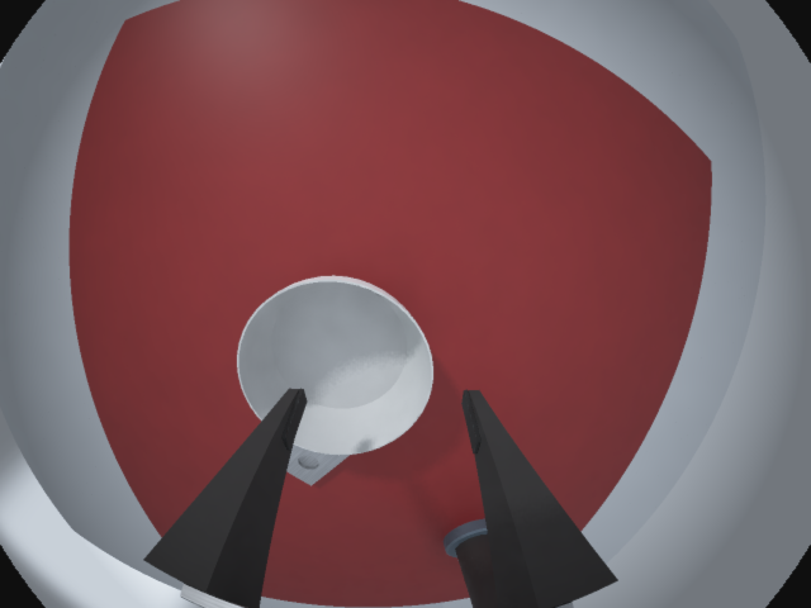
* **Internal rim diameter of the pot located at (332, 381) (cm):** 13.1
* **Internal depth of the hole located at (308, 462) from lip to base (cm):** 0.4
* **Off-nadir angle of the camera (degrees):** 16
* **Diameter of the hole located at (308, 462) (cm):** 2.1
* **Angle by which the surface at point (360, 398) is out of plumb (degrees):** 89
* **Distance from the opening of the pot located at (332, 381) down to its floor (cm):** 4.9
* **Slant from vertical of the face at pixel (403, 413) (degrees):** 6
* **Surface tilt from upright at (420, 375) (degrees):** 9
